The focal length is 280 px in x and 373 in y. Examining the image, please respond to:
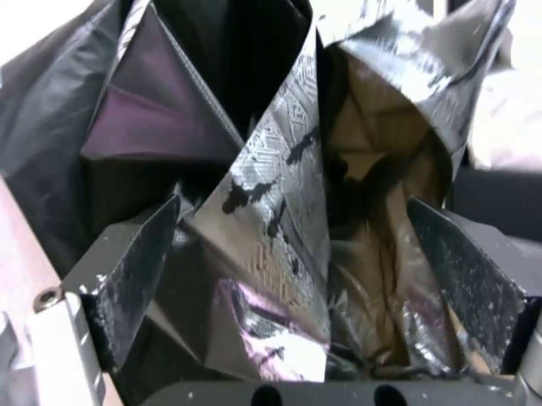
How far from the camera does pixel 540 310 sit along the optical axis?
0.223 ft
